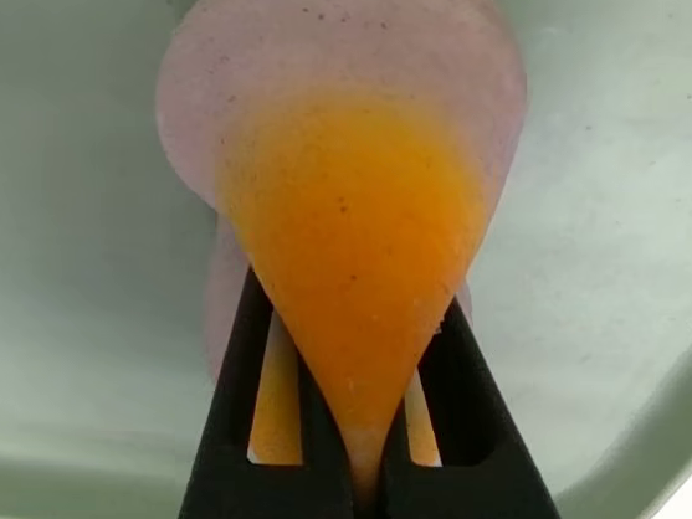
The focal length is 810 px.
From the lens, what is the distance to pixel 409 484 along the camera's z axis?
75 mm

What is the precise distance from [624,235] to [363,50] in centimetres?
7.2

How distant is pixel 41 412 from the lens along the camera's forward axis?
0.163 meters

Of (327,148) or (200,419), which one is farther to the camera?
(200,419)

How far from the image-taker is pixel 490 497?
0.075m

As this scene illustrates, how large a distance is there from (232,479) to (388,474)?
1.4cm

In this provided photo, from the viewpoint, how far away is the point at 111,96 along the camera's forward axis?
11.8 cm

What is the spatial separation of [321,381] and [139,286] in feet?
0.231

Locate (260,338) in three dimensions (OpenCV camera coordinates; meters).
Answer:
(-0.010, 0.009, 0.091)

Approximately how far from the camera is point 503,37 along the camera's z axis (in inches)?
4.07

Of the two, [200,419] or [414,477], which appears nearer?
[414,477]

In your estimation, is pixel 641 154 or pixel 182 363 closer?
pixel 641 154

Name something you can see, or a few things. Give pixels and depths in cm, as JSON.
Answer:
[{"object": "yolk", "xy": [353, 230], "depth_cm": 8.3}]

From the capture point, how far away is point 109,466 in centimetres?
17.6

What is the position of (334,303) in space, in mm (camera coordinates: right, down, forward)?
(-1, 4, 82)

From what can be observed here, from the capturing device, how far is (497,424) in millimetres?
82

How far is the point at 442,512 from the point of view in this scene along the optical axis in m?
0.073
